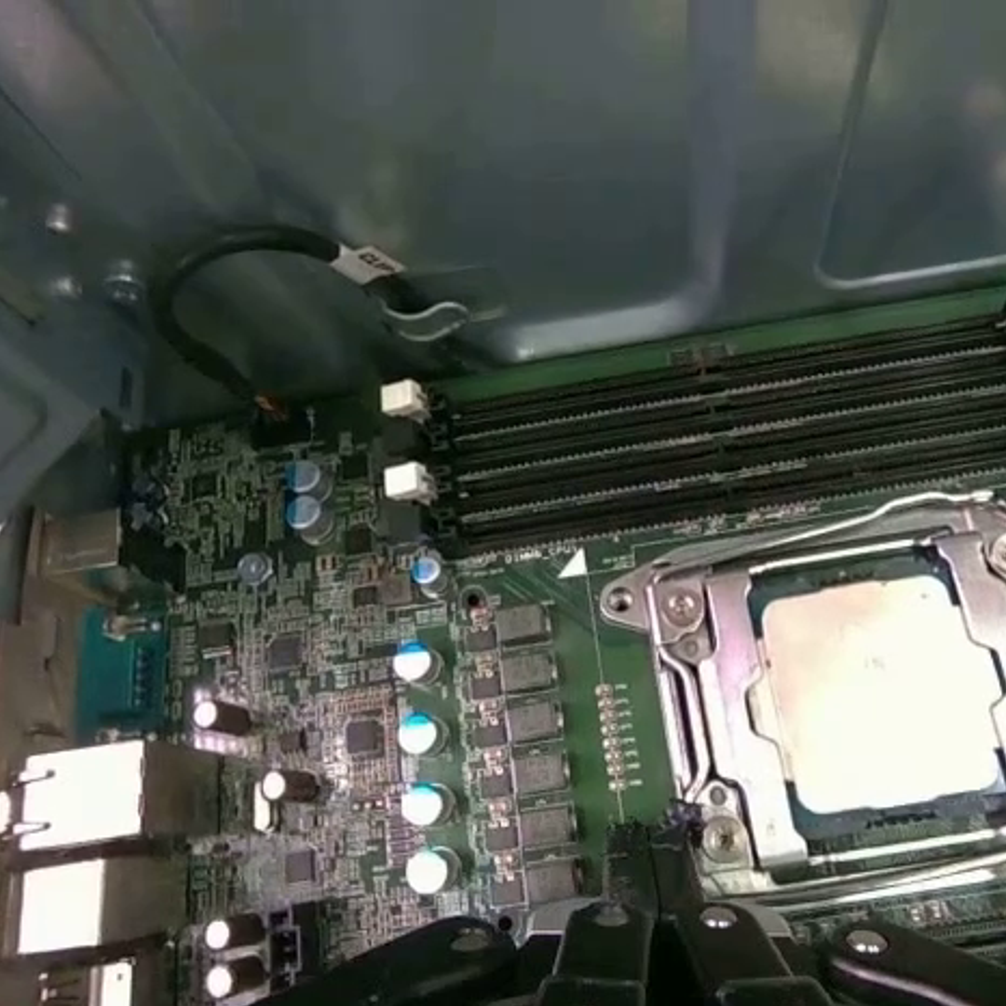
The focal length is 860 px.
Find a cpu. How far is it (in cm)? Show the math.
Location: (879, 691)
Edge pixels: (755, 719), (996, 670)
Size in pixels = sqrt((996 - 755)^2 + (719 - 670)^2) = 246 px
Physical size ≈ 4.9 cm
Depth = focal length * physical size / size in pixels = 860 * 4.9 / 246 = 17.1 cm
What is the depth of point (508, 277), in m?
0.184
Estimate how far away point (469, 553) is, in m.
0.192
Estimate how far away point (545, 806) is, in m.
0.172
